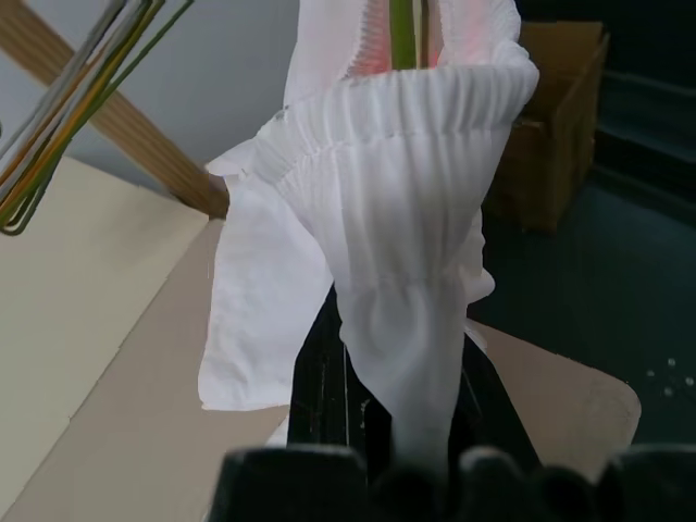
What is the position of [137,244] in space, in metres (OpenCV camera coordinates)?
(-0.238, -0.018, 0.495)

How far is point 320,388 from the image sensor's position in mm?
61

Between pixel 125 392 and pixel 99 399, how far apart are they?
3.1cm

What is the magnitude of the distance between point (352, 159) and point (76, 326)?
500 millimetres

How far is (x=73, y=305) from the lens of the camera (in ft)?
1.58

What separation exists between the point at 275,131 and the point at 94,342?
45.6cm

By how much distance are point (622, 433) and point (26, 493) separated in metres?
0.46

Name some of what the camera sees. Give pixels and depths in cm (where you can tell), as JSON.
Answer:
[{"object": "cardboard box", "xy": [556, 120]}, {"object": "gathered waistband", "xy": [404, 109], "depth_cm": 5.9}, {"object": "green-grey wire", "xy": [404, 29]}]

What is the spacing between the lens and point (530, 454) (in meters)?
0.06

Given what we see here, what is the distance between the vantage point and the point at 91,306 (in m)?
0.47

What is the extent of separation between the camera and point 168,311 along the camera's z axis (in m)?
0.42

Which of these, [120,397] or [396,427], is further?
[120,397]

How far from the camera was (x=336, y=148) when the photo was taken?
0.06 m

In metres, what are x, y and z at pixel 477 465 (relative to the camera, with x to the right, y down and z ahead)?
(0.017, 0.026, 0.054)

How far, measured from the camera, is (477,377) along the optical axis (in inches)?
2.55

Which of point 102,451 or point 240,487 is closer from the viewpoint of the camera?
point 240,487

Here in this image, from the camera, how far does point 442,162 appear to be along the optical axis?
0.06 m
